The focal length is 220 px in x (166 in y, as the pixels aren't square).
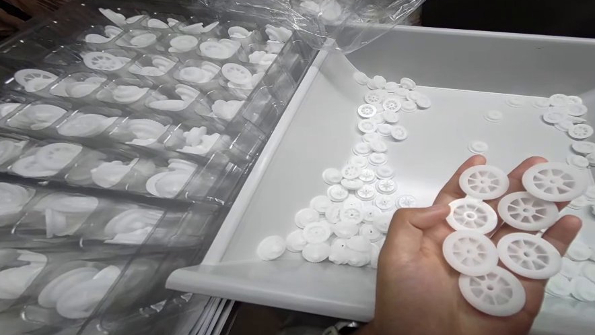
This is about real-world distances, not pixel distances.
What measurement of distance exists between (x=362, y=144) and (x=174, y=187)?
200mm

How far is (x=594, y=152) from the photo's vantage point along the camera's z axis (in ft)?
0.583

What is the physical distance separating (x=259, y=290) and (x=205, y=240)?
0.242 ft

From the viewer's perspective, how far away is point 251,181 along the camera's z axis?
0.725ft

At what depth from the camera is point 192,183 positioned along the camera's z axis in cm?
20.2

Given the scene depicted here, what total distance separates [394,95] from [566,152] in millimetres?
270

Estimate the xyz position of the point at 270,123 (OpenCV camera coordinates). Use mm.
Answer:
(-25, -62, 248)

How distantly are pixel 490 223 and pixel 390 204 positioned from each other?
0.465 feet

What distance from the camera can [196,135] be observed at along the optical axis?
228 mm

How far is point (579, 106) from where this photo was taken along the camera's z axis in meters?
0.208

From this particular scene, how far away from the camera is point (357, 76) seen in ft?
1.078

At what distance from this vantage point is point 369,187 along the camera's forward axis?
0.257 m

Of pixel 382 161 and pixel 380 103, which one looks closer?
pixel 382 161

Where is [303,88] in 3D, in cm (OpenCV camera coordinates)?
(0.9, -12.6, 26.5)

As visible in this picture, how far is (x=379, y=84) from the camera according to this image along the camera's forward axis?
1.045ft

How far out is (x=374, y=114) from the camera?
30.2 centimetres

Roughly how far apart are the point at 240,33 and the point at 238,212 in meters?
0.281

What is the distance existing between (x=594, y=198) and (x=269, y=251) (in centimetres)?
38.2

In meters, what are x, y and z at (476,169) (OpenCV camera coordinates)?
(0.107, 0.002, 0.106)
